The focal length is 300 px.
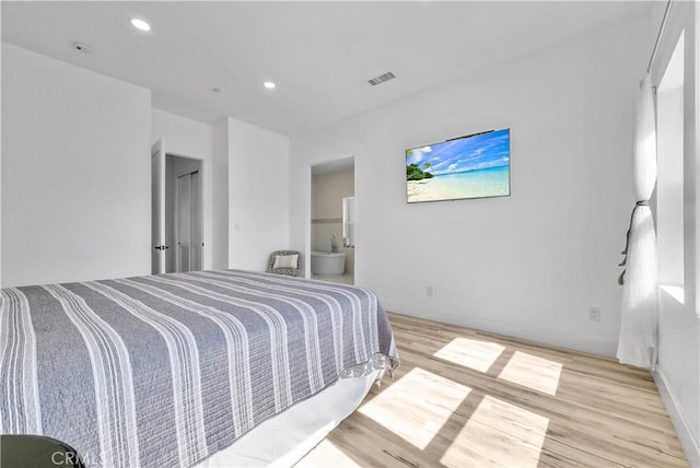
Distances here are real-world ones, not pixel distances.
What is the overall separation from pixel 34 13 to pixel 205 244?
301cm

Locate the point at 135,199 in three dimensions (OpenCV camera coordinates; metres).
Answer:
(-2.49, -0.40, 3.46)

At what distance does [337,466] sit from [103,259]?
10.9ft

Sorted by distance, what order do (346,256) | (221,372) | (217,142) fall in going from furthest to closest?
(346,256) → (217,142) → (221,372)

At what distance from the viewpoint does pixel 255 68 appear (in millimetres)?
3096

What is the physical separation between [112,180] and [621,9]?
16.3ft

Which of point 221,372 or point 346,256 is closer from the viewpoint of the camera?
point 221,372

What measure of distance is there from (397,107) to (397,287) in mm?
2296

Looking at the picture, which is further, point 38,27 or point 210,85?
point 210,85

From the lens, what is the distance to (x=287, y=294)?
1.69m

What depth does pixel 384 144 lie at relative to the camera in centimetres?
396

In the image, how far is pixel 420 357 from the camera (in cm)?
245

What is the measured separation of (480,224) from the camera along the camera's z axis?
315 centimetres

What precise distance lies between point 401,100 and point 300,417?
3606 mm

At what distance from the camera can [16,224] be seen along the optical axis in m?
2.74

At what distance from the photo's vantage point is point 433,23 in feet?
8.05

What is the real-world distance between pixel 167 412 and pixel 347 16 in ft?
9.01

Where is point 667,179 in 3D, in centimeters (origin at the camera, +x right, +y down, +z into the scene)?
(218, -37, 205)

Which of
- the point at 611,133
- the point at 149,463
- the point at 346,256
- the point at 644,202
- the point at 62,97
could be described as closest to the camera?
the point at 149,463

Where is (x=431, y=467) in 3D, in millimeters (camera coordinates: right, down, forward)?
(355, 1018, 1305)

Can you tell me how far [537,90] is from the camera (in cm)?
282

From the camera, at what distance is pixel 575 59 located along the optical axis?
262cm

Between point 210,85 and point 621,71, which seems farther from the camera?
point 210,85
